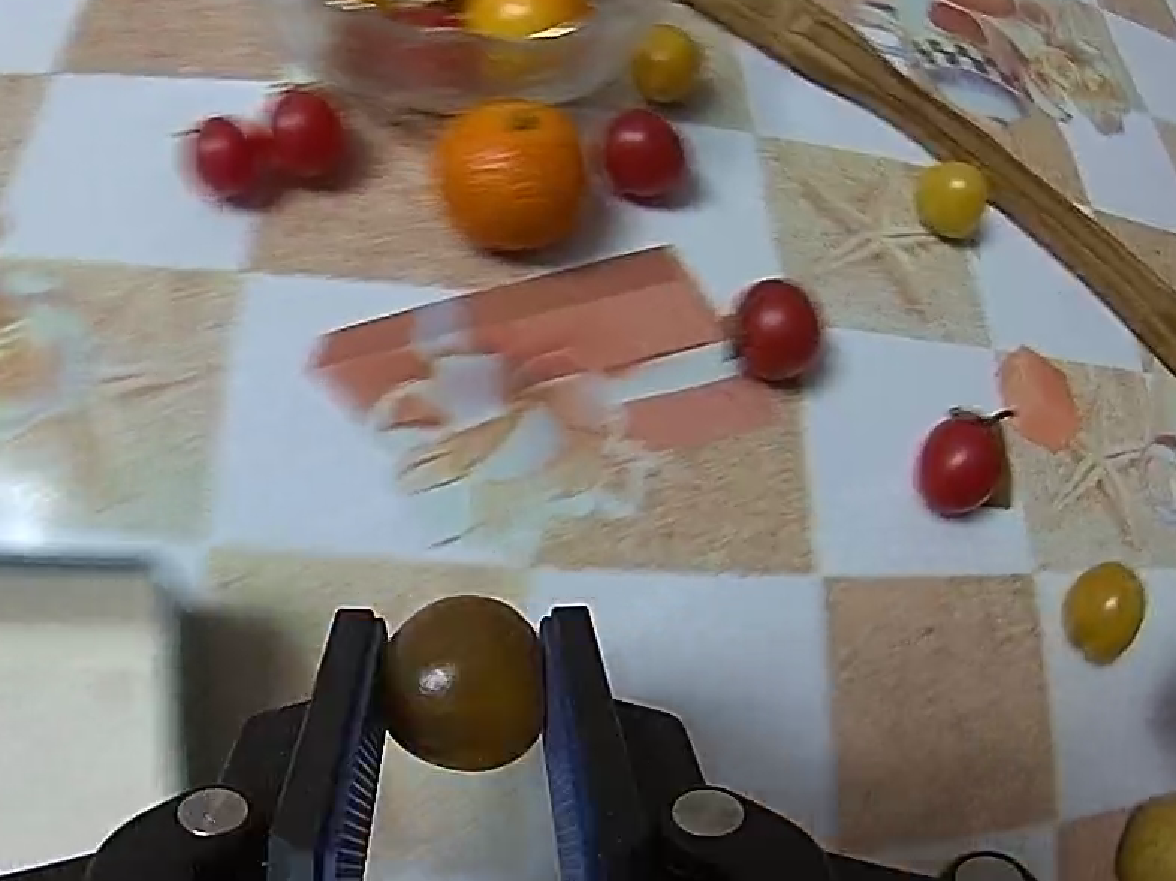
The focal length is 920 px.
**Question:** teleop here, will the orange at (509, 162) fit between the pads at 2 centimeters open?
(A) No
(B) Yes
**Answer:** (A) No

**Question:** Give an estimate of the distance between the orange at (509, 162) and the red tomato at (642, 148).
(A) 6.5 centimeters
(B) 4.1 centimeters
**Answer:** (B) 4.1 centimeters

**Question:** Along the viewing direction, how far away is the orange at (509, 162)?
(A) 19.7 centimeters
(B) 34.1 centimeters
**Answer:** (A) 19.7 centimeters

